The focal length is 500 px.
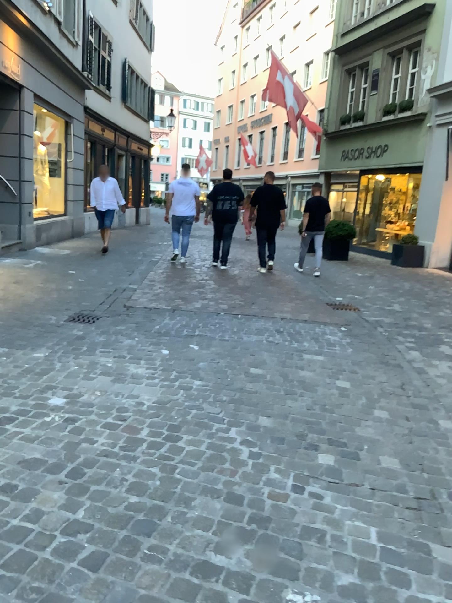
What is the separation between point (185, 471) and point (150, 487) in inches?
8.0

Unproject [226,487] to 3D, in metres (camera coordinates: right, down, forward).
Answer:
(0.00, 0.83, 2.17)

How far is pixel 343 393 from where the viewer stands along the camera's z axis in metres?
3.44

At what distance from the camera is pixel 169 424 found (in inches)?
107

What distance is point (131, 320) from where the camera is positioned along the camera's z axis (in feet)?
15.8

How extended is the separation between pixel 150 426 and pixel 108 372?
878 mm

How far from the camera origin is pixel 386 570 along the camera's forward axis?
5.83ft

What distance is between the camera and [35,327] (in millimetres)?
4414

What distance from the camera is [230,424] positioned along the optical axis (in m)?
2.79

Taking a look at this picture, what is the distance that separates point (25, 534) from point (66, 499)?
226 mm

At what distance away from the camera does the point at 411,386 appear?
3740 millimetres

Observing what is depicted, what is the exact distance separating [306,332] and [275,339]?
1.54ft

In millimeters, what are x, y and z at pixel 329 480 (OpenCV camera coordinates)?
(479, 850, 2311)

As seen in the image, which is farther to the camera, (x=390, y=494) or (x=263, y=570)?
(x=390, y=494)

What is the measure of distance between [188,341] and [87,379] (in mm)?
1162

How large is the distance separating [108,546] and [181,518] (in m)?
0.30

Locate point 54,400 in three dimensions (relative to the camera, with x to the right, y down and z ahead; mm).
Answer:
(-988, 610, 2916)

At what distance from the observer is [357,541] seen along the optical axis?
6.25 ft

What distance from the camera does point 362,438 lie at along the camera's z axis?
2785mm
